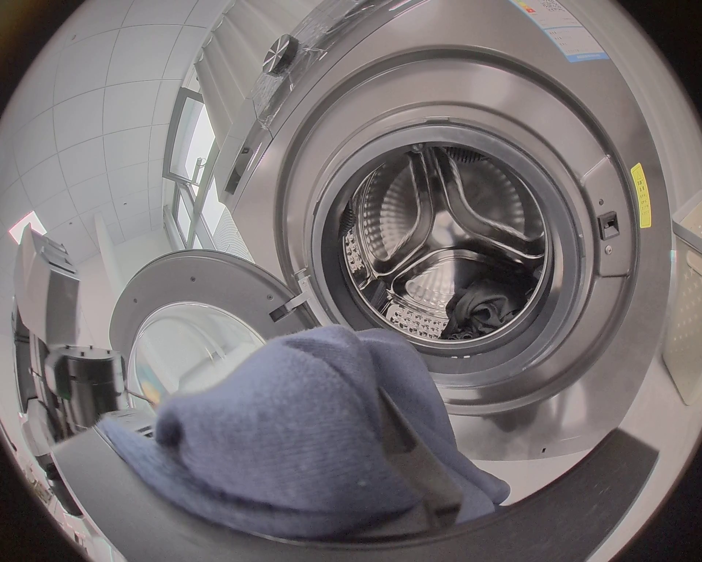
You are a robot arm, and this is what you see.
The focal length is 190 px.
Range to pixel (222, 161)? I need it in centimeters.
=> 28.2
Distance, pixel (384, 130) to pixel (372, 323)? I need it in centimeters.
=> 28.2
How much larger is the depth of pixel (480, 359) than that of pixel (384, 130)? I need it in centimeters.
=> 8.0
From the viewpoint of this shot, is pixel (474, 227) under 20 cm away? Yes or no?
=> no
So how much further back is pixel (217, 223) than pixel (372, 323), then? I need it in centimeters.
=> 148.2
